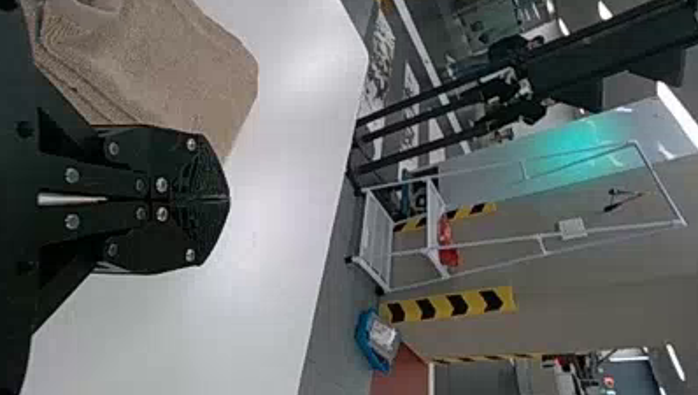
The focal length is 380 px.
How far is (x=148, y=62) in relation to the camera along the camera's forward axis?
31.6cm

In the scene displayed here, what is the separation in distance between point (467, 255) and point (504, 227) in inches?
11.12

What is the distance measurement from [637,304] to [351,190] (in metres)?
1.665

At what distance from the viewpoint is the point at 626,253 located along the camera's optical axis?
5.969ft

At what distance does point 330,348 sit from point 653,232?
5.444 feet

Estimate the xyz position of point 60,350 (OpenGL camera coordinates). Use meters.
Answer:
(-0.187, -0.099, -0.249)

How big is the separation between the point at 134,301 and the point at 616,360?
12.407 meters

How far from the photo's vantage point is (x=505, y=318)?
84.38 inches

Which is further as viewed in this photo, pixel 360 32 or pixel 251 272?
pixel 360 32

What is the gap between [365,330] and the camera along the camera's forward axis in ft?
6.704

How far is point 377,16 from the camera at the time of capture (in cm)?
410.3

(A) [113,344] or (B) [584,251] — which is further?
(B) [584,251]

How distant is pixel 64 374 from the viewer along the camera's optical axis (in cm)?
24.7

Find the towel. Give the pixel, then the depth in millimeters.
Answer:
[167,62], 332 millimeters

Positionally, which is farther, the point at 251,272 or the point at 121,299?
the point at 251,272

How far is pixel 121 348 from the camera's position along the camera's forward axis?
28.0 cm

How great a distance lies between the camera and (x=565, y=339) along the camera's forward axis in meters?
2.235

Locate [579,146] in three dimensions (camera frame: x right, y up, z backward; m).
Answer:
(1.519, 0.336, -2.463)
